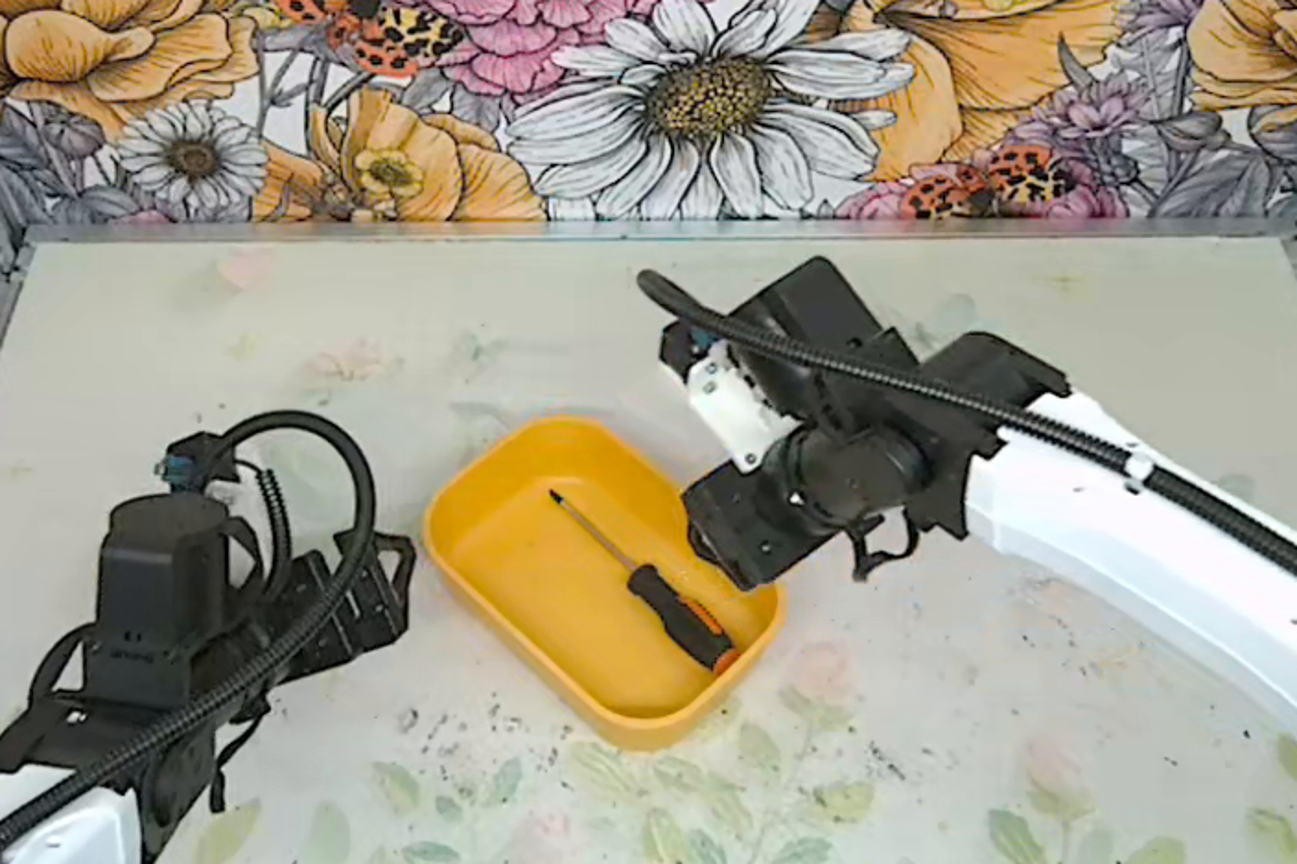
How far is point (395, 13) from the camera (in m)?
1.106
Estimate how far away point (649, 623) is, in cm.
98.6
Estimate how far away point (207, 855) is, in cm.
88.5
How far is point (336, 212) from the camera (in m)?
1.278
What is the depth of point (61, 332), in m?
1.165
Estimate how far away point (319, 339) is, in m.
1.163
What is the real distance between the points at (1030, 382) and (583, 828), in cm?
45.6
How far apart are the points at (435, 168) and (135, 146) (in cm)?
25.9
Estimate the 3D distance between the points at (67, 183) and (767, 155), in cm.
62.0
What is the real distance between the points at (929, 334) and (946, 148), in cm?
17.3
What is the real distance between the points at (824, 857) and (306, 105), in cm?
72.2
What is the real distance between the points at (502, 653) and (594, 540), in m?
0.121
